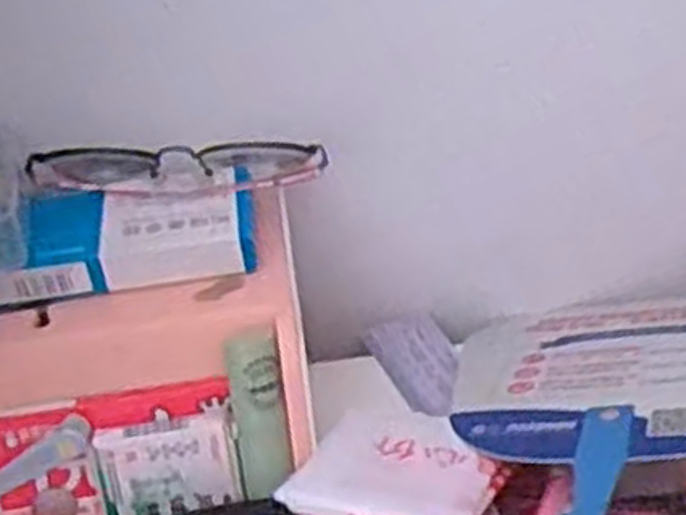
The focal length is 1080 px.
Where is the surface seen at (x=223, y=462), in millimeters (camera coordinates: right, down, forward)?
(-50, 86, 453)

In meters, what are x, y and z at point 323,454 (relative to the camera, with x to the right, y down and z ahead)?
(-0.008, 0.079, 0.432)

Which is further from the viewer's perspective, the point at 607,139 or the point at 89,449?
the point at 607,139

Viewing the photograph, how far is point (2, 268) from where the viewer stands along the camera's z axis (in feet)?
1.55

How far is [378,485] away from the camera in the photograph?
0.41 m

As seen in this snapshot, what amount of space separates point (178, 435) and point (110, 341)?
0.05 meters

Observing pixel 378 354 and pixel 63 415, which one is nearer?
pixel 63 415

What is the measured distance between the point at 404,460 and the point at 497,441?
0.161 feet

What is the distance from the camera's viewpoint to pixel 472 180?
657 mm

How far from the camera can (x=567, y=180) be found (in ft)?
2.13

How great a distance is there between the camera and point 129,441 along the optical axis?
0.45 metres

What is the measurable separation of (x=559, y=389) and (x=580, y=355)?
0.134 ft

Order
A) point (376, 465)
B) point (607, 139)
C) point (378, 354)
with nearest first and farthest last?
point (376, 465) < point (378, 354) < point (607, 139)

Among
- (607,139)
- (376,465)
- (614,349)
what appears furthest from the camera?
(607,139)

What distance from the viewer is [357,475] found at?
1.362 ft

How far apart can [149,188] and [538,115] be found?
25.5 centimetres

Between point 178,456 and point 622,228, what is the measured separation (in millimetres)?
317

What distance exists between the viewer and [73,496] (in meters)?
0.47

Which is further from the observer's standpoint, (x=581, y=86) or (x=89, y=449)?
(x=581, y=86)

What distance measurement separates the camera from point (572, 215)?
64.7 cm

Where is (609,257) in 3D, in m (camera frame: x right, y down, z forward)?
(0.159, 0.000, 0.641)

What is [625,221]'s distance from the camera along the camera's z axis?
0.64m

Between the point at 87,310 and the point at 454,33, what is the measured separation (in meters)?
0.30
